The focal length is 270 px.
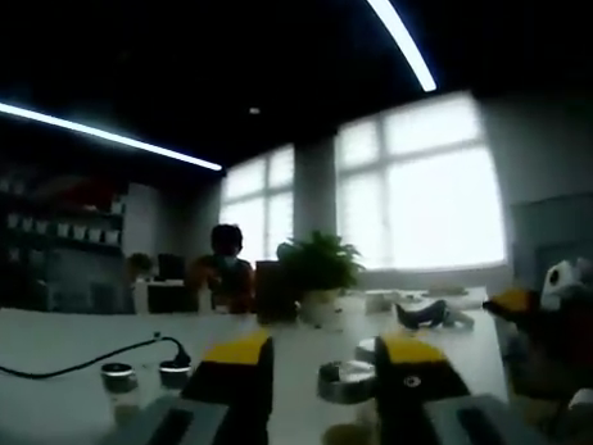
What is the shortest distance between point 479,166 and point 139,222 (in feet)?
18.81

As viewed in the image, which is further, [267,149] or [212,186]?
[212,186]

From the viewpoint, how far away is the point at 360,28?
2.05 m

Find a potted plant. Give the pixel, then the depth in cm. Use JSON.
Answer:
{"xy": [318, 275], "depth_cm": 108.5}

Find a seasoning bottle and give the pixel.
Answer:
[347, 428]

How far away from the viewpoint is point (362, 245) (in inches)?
113.88

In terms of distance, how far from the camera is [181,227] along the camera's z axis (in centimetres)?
575.7

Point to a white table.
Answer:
(49, 396)

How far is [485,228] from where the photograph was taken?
2.01 meters

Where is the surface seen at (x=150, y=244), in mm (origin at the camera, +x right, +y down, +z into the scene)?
(-3027, 445, 4959)

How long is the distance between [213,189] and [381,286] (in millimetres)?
3894

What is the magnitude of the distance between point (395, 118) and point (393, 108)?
0.15 metres

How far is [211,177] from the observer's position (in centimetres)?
538.1

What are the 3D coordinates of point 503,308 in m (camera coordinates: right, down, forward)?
(0.250, 0.108, 0.243)

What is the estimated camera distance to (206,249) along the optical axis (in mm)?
5139

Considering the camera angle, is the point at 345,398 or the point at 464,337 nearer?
the point at 345,398

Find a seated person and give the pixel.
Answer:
[223, 275]

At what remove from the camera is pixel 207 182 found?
5473 millimetres

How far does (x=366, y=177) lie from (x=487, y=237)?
1502mm

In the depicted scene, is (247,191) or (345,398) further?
(247,191)

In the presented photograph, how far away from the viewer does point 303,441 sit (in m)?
0.25
